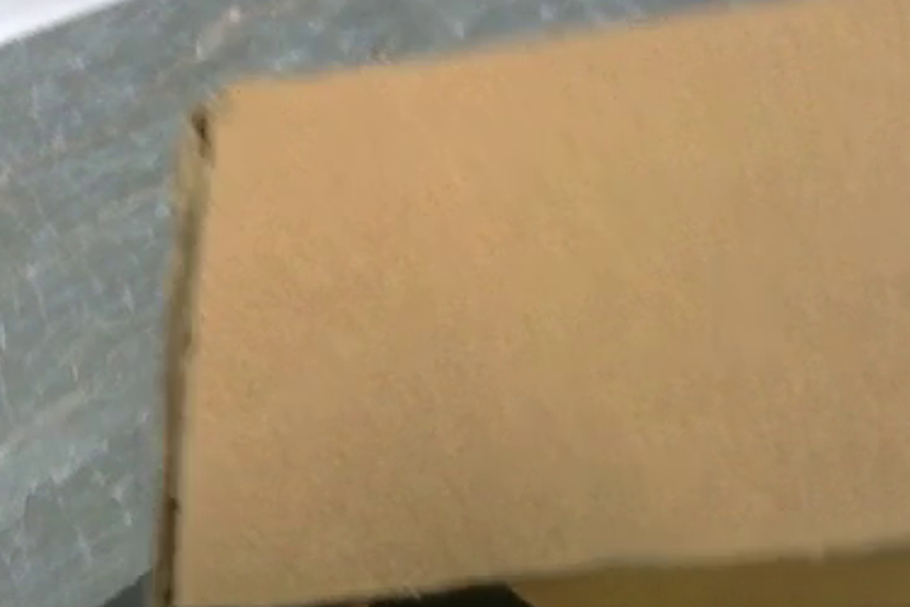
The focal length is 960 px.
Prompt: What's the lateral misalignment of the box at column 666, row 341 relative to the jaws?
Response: 1.2 inches to the right

